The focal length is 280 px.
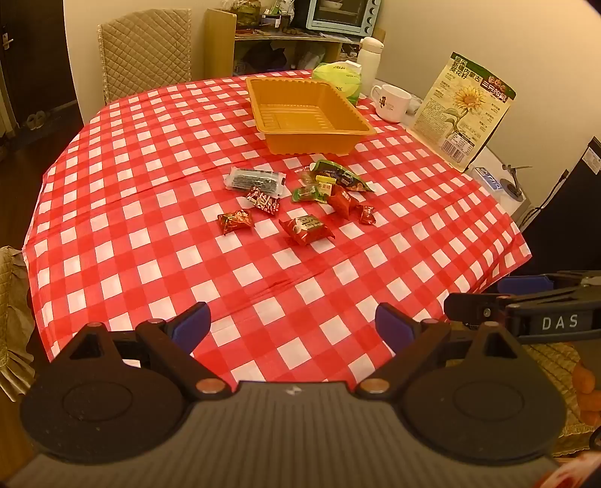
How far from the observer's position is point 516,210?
549 mm

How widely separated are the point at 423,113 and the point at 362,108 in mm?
171

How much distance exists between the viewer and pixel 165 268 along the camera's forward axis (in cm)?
32.2

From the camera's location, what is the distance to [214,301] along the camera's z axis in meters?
0.304

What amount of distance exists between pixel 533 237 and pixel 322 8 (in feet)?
4.598

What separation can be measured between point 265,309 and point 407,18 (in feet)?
5.250

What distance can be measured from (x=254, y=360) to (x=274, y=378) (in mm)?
29

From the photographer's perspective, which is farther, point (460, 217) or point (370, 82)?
point (370, 82)

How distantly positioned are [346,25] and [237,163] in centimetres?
133.6

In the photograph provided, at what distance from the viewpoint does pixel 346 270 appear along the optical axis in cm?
35.6

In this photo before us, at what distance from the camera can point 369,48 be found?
0.656 m

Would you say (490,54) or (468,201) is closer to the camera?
(468,201)

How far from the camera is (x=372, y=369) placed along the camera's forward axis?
0.282 metres

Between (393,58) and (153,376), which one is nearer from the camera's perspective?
(153,376)

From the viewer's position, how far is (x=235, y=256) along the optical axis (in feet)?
1.148

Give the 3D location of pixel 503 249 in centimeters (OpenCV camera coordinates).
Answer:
(42.5, 2.6, 44.7)

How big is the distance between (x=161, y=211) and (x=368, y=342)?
0.330 metres

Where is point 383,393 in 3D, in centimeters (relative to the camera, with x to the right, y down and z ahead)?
(2.1, 3.7, 5.6)

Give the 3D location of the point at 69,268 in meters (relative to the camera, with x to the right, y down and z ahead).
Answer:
(-0.306, 0.043, 0.291)

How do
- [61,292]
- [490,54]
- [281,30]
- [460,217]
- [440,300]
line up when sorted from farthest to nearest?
[281,30], [490,54], [460,217], [440,300], [61,292]

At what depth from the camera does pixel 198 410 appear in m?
0.050

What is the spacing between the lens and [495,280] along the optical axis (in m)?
0.466

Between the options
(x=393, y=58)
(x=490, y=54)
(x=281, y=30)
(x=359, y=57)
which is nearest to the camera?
(x=359, y=57)
